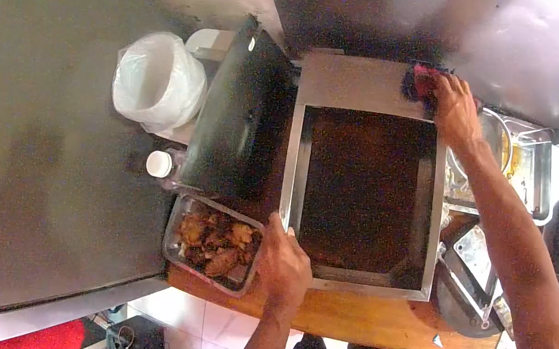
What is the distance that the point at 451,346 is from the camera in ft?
1.68

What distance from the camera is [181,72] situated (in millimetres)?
400

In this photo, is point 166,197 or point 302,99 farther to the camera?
point 166,197

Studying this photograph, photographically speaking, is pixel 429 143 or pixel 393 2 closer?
pixel 393 2

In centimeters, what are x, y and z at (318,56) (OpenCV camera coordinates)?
(6.9, -23.1, 52.0)

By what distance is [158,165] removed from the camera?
427 millimetres

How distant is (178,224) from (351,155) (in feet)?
1.49

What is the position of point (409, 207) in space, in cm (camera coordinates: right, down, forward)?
(29.0, 7.3, 59.4)

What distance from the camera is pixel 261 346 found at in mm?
374

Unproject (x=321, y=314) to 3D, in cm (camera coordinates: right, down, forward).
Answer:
(9.2, 33.2, 61.5)

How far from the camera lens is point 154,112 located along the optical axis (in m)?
0.40

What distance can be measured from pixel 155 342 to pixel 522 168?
5.863 ft

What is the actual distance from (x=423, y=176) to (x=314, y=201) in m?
0.26

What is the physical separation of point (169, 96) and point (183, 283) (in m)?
0.48

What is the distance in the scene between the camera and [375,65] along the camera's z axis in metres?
0.51

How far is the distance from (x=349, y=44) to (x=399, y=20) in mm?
133

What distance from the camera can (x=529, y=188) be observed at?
0.51 m

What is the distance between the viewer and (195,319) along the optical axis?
4.576 ft

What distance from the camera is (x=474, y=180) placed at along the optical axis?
0.35 meters

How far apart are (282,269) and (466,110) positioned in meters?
0.39
